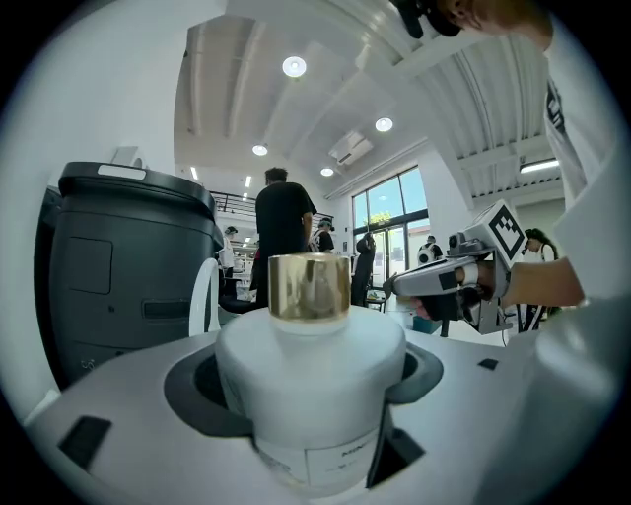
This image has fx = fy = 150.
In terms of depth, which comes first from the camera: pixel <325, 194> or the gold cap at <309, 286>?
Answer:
gold cap at <309, 286>
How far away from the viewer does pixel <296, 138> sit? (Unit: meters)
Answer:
4.55
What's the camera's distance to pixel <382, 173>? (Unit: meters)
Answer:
4.86
